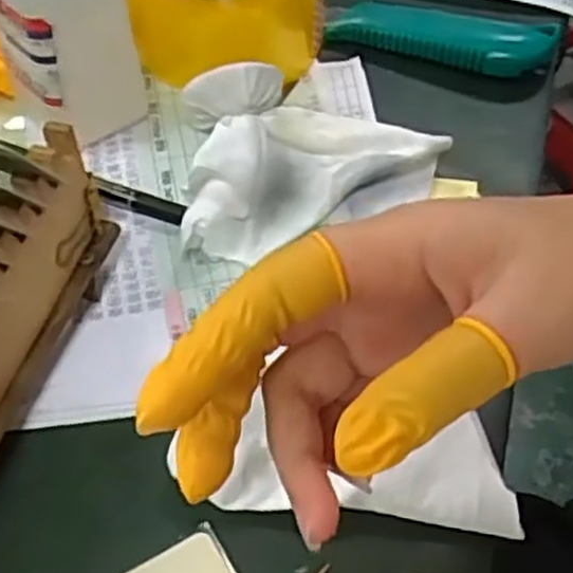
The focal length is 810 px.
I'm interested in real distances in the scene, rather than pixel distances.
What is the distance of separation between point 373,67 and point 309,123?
0.085m

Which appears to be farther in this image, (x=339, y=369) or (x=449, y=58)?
(x=449, y=58)

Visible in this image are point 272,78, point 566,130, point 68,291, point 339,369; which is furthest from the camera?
point 566,130

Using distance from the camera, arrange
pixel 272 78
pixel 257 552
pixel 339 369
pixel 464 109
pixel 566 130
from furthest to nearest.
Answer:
pixel 566 130 > pixel 464 109 > pixel 272 78 > pixel 257 552 > pixel 339 369

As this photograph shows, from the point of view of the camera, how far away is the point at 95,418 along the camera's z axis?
339 millimetres

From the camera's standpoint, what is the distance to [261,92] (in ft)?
1.358

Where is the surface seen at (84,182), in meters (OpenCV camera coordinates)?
(-0.084, -0.043, 0.349)

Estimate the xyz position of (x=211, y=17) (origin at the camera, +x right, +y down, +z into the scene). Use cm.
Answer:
(-3.7, -13.7, 42.5)

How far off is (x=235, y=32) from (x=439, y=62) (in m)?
0.121

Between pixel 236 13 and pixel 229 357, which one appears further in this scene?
pixel 236 13

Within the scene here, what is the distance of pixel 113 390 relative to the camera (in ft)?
1.124

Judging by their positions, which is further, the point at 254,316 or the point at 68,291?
the point at 68,291

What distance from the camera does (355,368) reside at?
0.242 metres

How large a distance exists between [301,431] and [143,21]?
0.290 m

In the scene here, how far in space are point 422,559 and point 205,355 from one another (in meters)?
0.149

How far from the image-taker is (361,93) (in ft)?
1.501

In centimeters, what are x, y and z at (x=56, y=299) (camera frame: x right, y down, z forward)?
(-9.5, 0.6, 34.8)

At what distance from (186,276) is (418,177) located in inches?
5.10

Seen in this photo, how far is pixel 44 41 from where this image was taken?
37.5 cm

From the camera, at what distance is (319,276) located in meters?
0.209

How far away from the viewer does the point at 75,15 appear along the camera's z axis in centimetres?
38.8

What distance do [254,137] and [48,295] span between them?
0.125 m

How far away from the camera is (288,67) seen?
0.465 meters
